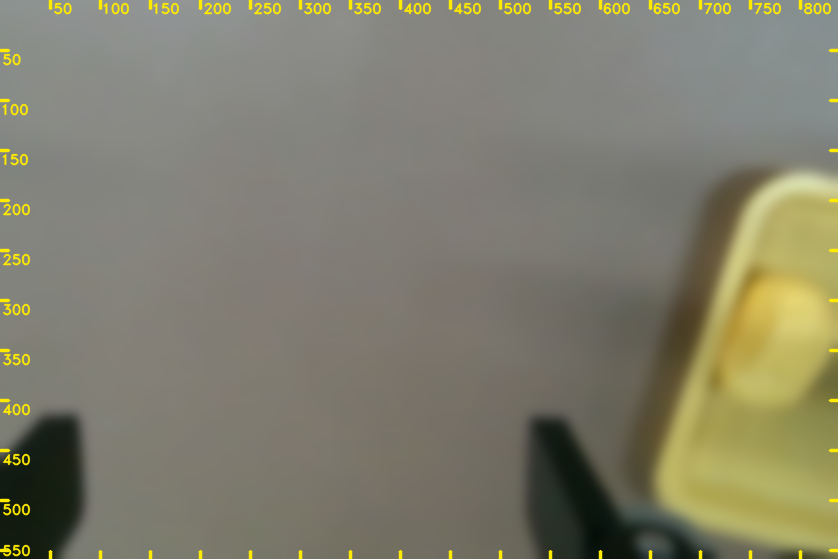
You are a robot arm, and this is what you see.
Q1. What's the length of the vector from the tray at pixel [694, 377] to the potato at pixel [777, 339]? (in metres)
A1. 0.062

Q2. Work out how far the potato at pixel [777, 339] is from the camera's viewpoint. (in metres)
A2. 0.498

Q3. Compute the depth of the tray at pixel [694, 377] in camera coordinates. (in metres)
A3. 0.528

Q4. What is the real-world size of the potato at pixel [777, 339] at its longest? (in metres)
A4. 0.092

